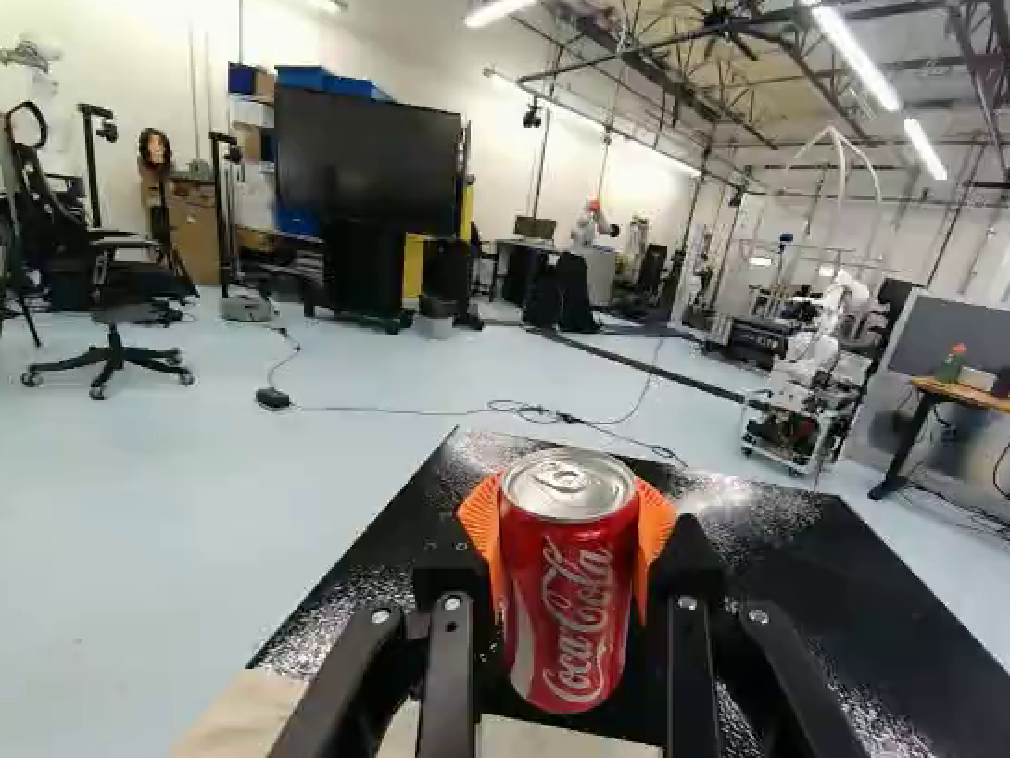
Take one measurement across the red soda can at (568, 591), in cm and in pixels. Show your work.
Physical size ≈ 11.7 cm
Edge pixels: (568, 449), (568, 712)
Apparent size = 712 − 449 = 263 px
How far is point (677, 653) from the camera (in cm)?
11.4
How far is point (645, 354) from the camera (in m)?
5.417
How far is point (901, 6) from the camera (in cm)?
441.3
